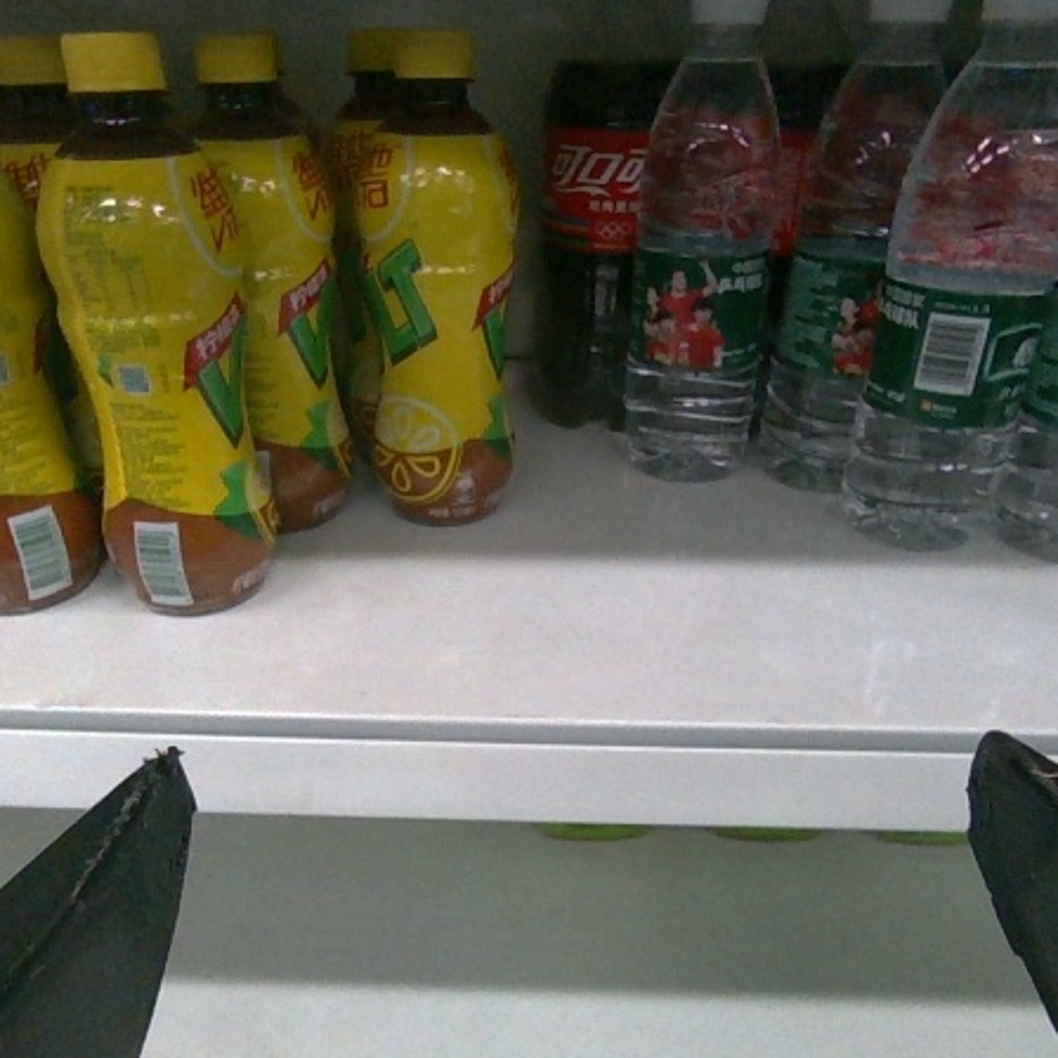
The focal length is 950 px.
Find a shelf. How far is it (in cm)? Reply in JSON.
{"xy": [492, 631], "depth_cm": 38.0}
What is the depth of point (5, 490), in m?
0.359
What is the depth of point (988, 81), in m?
0.353
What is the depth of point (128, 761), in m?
0.332
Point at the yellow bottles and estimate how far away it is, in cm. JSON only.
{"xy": [164, 322], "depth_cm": 32.1}
